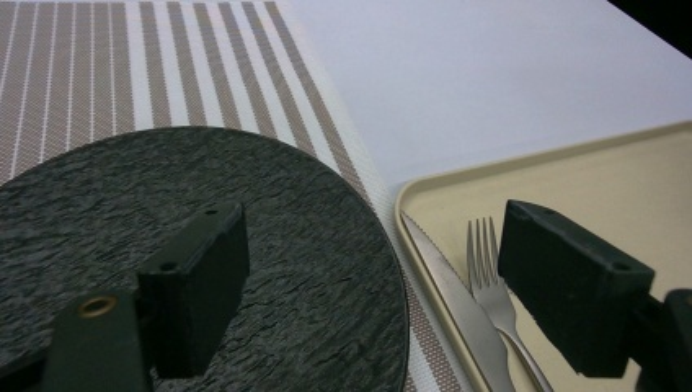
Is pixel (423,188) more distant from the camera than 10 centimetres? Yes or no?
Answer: Yes
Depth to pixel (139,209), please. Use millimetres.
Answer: Approximately 187 millimetres.
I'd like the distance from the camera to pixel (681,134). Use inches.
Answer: Roughly 13.9 inches from the viewpoint.
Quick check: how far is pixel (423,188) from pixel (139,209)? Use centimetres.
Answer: About 17.4 centimetres.
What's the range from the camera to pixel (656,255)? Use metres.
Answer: Estimated at 0.255 metres.
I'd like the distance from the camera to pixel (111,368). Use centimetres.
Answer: Roughly 4.9 centimetres.
